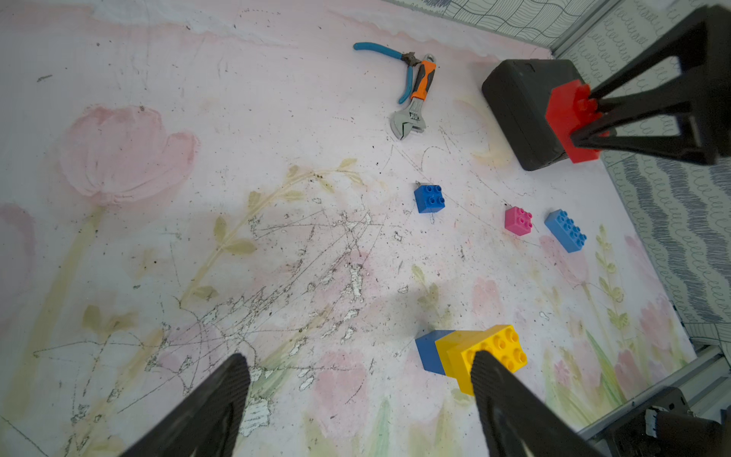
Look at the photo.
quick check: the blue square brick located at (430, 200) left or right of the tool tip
Right
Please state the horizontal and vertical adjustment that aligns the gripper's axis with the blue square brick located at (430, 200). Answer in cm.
9.4 cm to the right / 4.3 cm down
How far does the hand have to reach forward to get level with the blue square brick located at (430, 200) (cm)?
25.7 cm
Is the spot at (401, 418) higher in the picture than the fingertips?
No
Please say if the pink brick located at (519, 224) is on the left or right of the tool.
Right
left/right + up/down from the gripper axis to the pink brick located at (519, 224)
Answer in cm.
24.2 cm to the right / 9.1 cm down
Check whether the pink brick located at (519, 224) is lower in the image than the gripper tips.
No
